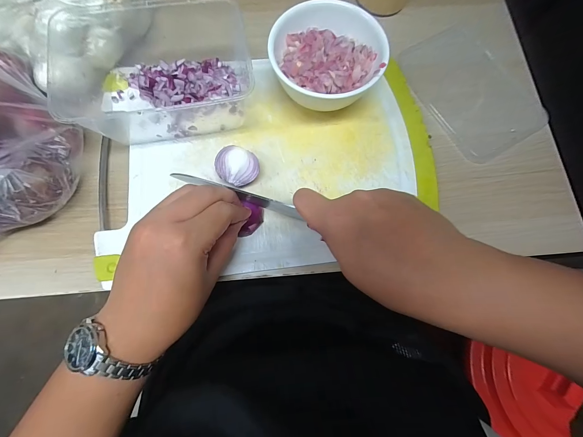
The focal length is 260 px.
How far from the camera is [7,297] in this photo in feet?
0.814

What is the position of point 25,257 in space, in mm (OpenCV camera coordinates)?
(-266, 39, 260)

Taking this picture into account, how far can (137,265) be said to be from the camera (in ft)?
0.549

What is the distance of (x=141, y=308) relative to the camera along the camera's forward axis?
17.1cm

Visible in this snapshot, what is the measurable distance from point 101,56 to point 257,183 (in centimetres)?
21.7

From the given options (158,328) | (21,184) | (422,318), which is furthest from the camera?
(21,184)

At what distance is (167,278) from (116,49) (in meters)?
0.281

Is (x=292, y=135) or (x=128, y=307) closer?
(x=128, y=307)

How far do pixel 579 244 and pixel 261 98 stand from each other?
38.7 cm

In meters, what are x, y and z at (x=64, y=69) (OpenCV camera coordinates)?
(-0.230, -0.151, 0.264)

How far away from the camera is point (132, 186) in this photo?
0.271 meters

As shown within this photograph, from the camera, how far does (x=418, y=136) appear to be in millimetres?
299

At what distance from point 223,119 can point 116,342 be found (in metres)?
0.232

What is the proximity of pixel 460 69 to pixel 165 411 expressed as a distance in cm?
48.1

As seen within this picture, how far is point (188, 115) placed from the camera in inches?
11.42

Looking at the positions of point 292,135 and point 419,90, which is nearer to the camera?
point 292,135

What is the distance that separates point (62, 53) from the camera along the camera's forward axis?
257mm

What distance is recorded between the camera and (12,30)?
0.877 feet

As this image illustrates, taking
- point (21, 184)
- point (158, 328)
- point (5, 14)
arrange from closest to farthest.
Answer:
point (158, 328) → point (21, 184) → point (5, 14)

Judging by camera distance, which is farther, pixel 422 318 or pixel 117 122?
pixel 117 122

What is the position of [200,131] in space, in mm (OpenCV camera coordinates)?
(-101, -96, 288)

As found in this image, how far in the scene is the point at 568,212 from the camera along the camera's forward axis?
0.964 feet

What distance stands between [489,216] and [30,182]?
0.456 m
